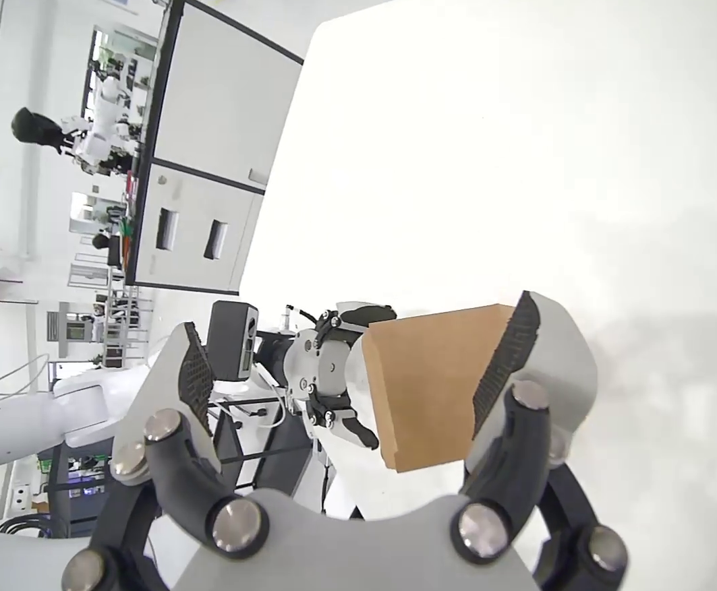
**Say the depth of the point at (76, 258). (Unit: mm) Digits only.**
4739

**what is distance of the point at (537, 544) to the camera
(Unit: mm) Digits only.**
223

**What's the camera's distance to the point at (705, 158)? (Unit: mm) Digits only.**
175

